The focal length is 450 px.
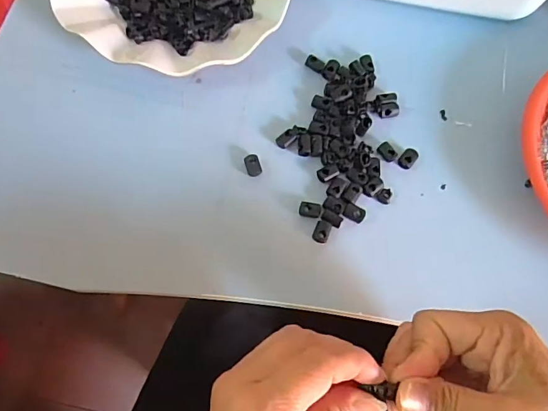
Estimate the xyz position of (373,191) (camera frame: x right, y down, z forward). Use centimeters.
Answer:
(7.3, -1.0, 33.4)

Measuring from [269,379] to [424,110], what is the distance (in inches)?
10.01

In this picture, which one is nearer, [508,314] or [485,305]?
[508,314]

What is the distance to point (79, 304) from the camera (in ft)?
2.942

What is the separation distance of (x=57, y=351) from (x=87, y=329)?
6.8 centimetres

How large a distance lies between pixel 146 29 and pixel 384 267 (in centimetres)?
25.2

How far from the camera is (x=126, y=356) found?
0.917m

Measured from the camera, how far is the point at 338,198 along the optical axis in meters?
0.328

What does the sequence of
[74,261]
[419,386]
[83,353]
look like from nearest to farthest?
[419,386] → [74,261] → [83,353]

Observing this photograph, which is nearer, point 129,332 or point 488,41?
point 488,41

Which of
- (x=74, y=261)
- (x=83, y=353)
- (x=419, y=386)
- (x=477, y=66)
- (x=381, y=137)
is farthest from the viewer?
(x=83, y=353)

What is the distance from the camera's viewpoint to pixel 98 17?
337 mm

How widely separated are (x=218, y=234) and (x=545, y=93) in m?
0.272

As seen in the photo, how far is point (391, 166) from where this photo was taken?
0.344m

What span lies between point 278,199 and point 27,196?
177 mm

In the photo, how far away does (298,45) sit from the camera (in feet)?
1.197

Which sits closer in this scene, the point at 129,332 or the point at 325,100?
the point at 325,100

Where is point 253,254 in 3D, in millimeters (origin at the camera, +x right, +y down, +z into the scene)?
(-15, 35, 317)

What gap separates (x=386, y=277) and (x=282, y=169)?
0.108 metres

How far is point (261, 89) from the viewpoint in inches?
13.91

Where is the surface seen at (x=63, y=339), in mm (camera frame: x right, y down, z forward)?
(-425, 270, 878)

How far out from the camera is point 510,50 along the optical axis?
0.391m

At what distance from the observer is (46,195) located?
0.307 meters
